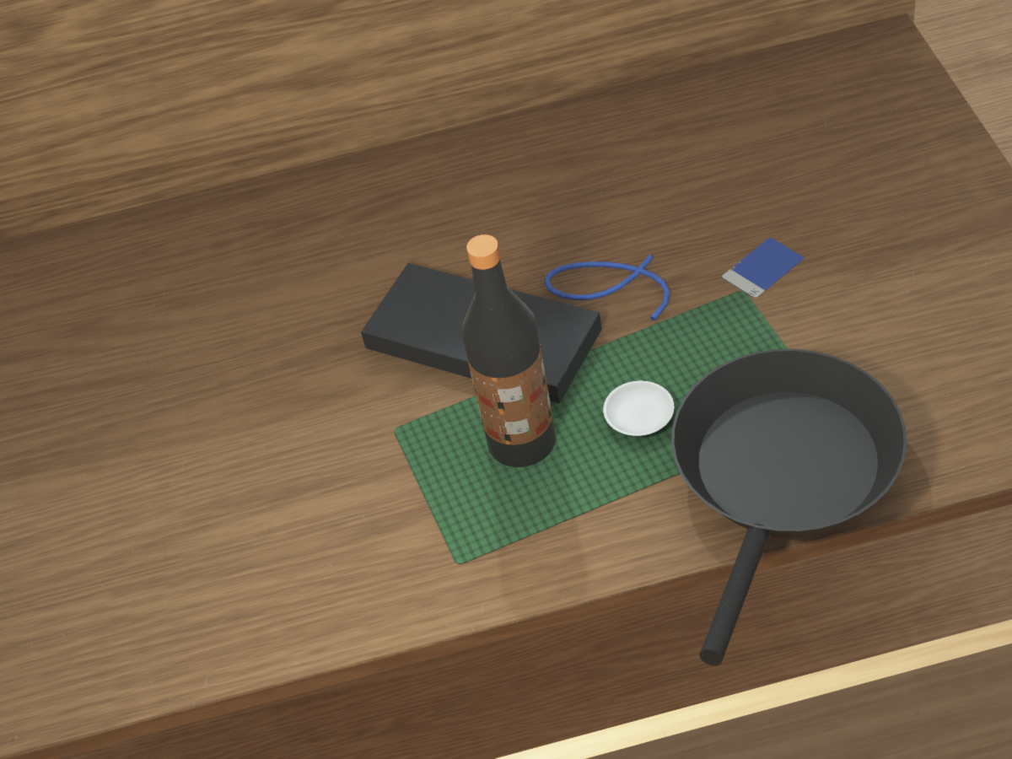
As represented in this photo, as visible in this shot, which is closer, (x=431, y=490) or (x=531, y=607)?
(x=531, y=607)

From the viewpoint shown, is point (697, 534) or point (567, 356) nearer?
point (697, 534)

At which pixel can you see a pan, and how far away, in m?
[783, 454], 1.649 m

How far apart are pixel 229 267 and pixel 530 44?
0.48 metres

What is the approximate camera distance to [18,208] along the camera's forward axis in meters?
2.02

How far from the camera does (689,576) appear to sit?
1.57 meters

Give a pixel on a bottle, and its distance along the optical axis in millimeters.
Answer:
[506,363], 1561 millimeters

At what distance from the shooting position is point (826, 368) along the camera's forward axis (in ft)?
5.51

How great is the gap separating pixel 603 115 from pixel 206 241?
1.781 ft

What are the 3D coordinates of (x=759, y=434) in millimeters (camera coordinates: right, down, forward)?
(272, 59, 1670)

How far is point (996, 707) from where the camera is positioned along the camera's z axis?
51.52 inches

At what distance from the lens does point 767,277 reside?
1.82 m

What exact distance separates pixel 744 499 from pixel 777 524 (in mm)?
45

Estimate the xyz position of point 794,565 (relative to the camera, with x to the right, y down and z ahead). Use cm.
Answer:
(42.1, 27.1, 226.9)

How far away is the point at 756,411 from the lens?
1691mm

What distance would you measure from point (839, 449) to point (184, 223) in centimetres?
90.3

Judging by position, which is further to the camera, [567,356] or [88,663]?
[567,356]

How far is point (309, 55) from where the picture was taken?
6.380 ft

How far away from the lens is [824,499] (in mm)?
1605
